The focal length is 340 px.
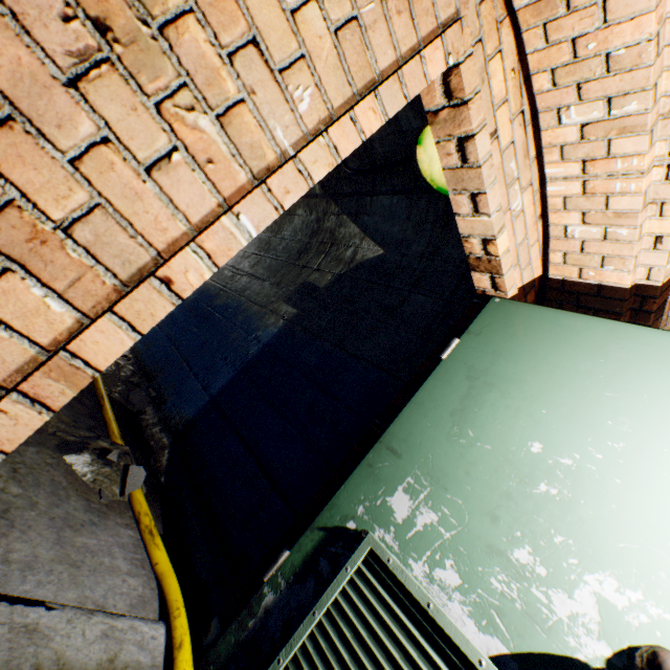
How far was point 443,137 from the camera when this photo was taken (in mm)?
1293

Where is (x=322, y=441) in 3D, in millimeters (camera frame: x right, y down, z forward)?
(-75, 659, 2076)

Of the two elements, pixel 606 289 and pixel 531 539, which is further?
pixel 606 289

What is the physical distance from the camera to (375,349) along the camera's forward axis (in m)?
2.39

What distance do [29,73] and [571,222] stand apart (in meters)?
1.94

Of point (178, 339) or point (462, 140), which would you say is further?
point (178, 339)

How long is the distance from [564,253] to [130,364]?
4415 mm

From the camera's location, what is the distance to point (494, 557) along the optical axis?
3.41 feet

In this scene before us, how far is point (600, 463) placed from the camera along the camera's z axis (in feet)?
3.51

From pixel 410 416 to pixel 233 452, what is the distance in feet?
4.74

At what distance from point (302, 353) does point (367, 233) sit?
1.36 meters

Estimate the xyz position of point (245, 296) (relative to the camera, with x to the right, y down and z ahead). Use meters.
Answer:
(-1.08, -0.46, 4.03)

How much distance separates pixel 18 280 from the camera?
0.62 meters

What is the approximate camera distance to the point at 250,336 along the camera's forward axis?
3344mm

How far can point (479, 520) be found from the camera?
3.68ft

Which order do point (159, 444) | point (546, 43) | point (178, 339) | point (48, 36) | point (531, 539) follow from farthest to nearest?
point (178, 339), point (159, 444), point (546, 43), point (531, 539), point (48, 36)

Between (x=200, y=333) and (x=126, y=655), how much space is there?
3142mm

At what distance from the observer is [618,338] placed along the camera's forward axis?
1.30 metres

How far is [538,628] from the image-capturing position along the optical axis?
2.94 feet

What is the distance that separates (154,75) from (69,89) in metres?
0.15

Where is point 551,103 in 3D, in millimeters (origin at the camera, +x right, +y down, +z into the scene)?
(834, -895, 1293)

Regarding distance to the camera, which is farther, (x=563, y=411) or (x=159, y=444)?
(x=159, y=444)

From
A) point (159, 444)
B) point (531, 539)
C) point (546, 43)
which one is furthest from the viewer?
point (159, 444)
